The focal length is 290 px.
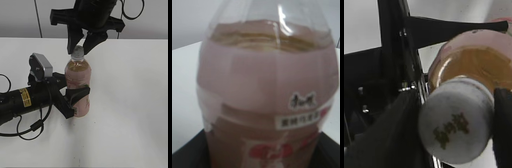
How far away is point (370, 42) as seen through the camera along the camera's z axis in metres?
0.367

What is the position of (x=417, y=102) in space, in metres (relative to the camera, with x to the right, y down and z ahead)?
(-0.004, 0.006, 0.108)

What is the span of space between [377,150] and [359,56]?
129 millimetres

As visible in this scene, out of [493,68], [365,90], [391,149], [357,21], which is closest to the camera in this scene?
[391,149]

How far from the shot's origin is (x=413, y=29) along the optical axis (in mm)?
196

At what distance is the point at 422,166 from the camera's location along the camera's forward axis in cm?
22.3

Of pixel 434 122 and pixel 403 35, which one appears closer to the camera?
pixel 434 122

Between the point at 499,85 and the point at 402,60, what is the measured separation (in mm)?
82

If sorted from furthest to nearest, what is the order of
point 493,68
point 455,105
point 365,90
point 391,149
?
1. point 365,90
2. point 493,68
3. point 455,105
4. point 391,149

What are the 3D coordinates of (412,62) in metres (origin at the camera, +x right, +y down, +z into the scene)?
(-0.011, -0.015, 0.207)

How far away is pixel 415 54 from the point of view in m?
0.211

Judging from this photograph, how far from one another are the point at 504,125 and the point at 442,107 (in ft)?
0.075

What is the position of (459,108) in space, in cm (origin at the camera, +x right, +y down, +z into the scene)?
(1.1, 0.9, 10.6)

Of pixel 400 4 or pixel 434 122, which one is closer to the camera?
pixel 434 122

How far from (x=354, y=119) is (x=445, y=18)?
0.551 feet

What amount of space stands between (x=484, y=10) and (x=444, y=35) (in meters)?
0.127

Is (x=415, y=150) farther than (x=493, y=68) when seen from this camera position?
No

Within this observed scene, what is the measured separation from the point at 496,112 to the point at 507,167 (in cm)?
2.0

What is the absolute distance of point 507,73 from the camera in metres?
0.143

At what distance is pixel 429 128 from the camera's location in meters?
0.109

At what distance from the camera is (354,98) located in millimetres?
193

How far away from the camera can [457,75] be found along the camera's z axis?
0.482 ft

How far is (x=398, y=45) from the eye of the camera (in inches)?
8.04
